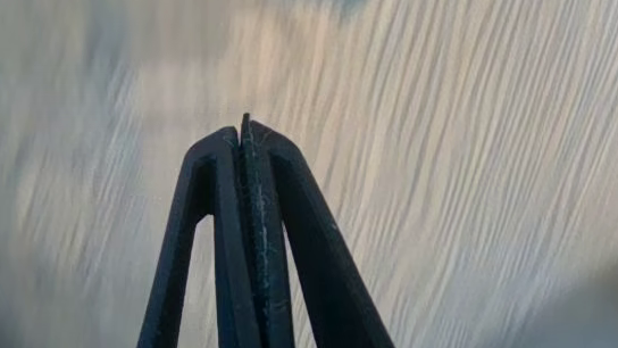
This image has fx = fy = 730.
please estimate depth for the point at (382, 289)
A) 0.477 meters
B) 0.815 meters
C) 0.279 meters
A
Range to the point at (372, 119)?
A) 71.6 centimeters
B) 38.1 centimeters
B
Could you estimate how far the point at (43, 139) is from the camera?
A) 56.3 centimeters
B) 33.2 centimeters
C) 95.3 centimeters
B
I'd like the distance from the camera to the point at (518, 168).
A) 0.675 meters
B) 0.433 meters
B
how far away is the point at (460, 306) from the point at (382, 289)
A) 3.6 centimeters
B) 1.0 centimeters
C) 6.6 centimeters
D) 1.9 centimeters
C
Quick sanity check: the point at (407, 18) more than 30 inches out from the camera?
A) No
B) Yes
A
